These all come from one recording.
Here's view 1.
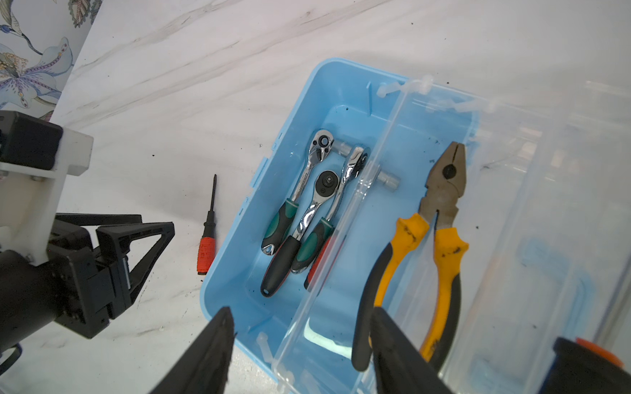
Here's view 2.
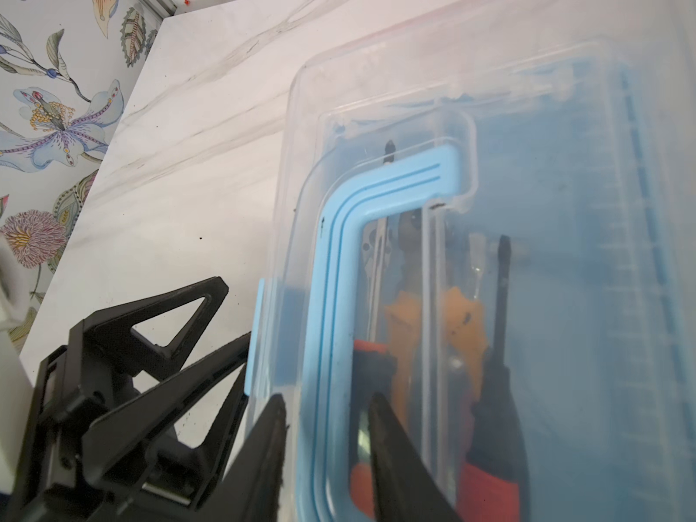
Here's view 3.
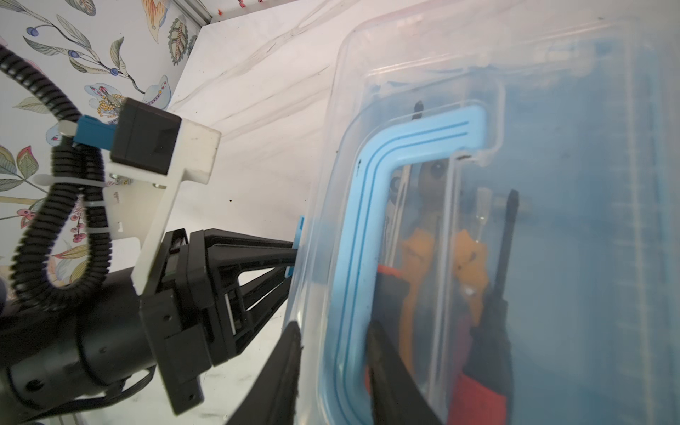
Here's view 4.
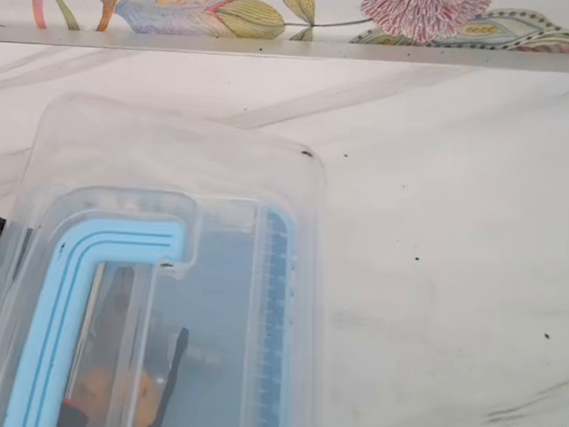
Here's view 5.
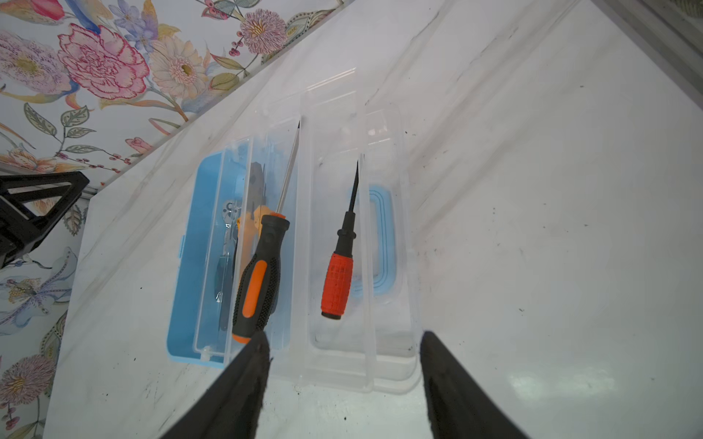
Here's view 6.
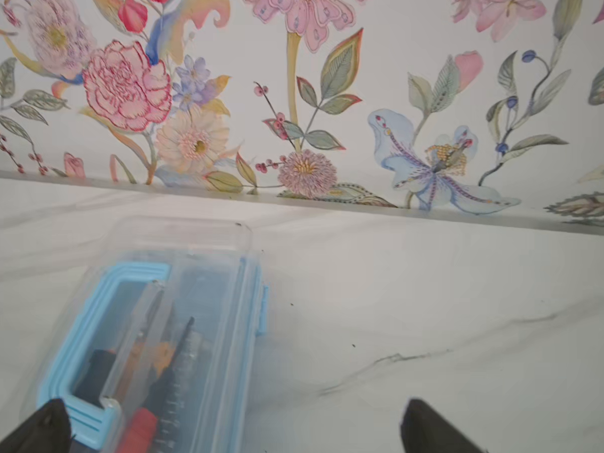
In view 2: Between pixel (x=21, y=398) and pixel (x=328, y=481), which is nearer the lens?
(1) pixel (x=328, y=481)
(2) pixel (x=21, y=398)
1
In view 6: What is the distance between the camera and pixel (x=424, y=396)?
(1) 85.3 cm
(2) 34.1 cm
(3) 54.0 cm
2
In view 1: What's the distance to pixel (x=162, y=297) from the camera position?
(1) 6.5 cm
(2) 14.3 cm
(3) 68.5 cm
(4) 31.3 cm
4
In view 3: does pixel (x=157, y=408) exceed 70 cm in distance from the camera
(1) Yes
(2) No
2
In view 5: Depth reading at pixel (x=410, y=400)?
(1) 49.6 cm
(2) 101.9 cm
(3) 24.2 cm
3
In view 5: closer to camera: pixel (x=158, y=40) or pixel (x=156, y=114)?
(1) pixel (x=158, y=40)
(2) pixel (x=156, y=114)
1
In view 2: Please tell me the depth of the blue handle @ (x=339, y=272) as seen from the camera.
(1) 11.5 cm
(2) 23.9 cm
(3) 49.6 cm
1
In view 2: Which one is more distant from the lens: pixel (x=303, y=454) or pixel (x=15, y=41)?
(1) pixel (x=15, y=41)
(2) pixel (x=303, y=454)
1
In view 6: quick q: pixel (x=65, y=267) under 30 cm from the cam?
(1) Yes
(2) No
2
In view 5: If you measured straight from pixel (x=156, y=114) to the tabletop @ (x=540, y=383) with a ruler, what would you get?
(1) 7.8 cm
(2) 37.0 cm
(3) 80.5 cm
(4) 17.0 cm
3
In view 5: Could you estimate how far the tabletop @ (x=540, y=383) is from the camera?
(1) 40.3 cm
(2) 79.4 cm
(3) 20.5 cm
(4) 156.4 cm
3
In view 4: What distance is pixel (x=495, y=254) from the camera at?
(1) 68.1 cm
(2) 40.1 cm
2
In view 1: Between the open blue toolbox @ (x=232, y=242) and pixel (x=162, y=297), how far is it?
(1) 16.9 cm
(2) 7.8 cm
1
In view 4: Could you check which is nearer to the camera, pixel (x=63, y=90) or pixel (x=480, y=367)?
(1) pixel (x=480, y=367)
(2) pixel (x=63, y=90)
1
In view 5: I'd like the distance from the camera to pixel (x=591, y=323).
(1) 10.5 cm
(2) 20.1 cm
2
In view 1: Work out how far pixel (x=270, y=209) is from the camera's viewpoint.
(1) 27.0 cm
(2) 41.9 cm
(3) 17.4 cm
1
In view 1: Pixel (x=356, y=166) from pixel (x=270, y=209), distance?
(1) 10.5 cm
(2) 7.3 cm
1
